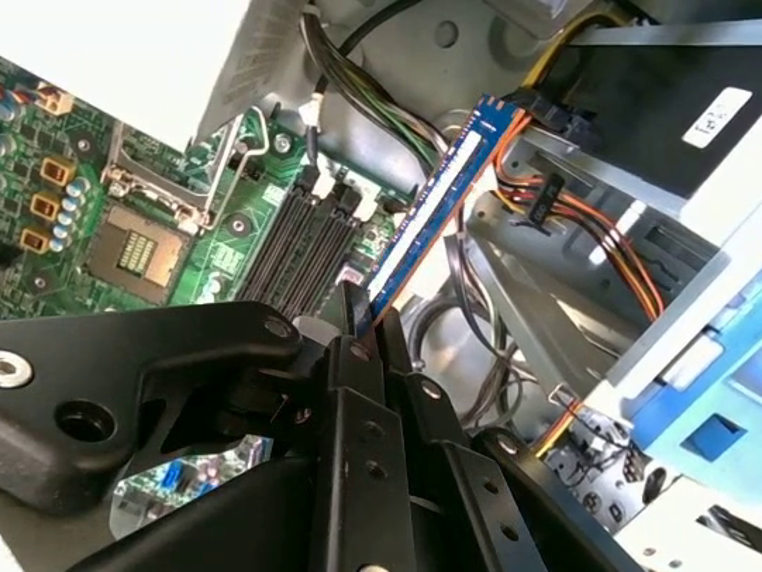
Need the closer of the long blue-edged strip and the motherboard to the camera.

The long blue-edged strip is closer to the camera.

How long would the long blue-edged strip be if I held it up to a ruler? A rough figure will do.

About 6 cm, I think.

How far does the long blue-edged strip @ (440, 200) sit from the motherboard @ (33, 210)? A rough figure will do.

approx 20 cm

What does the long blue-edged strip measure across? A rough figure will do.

Just about 1 cm.

